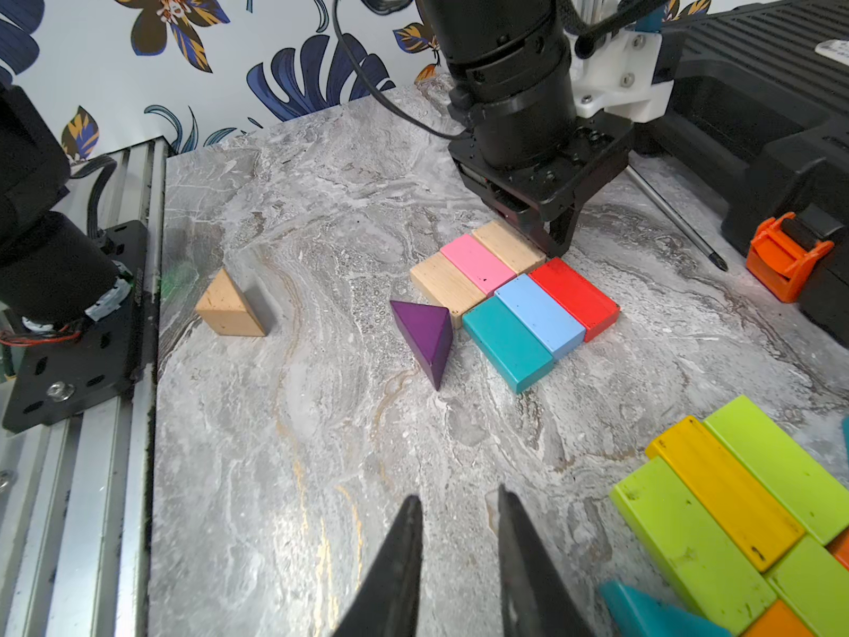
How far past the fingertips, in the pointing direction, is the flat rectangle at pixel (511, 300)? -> That'd be 16.2 cm.
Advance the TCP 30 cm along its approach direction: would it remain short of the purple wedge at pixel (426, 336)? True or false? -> false
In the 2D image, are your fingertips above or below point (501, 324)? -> The fingertips appear below point (501, 324) in the 2D image.
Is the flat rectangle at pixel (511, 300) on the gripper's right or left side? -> Right, judging by the image.
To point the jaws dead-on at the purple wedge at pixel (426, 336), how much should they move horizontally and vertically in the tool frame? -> Move 2.4 cm left and 2.1 cm down.
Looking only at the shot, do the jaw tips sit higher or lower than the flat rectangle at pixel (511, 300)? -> The jaw tips are lower in the shot.
